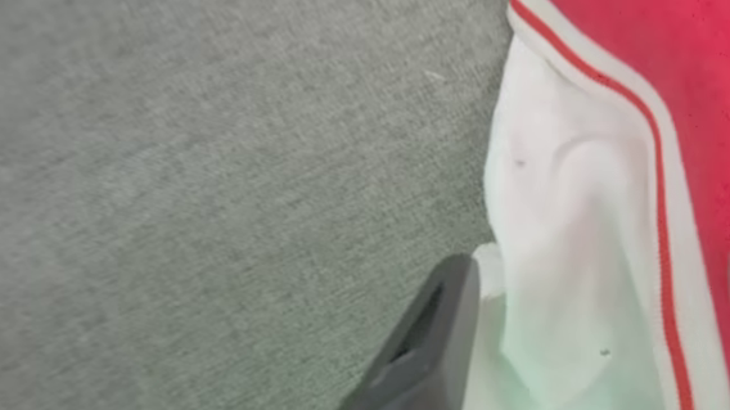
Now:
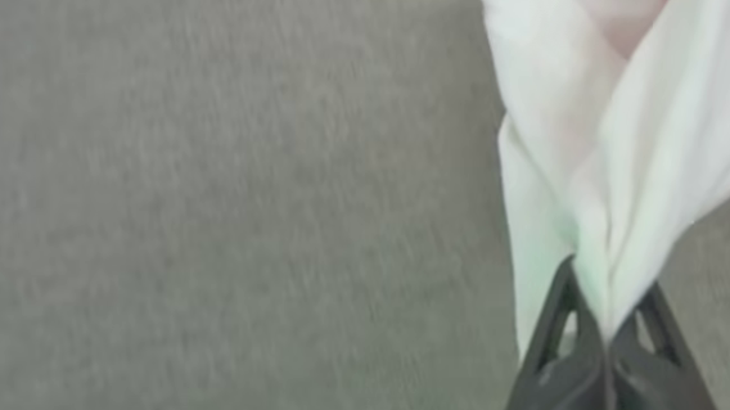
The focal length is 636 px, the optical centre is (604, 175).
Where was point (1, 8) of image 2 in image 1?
out of view
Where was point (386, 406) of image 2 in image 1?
out of view
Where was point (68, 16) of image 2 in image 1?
out of view
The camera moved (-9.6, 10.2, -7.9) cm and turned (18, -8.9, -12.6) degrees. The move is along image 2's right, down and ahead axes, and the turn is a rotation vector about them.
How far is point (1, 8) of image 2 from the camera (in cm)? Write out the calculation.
Match in image 1: out of view, so can't triangulate
Depth ≈ 22.2 cm
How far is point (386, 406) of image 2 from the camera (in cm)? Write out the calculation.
Match in image 1: out of view, so can't triangulate
Depth ≈ 17.3 cm
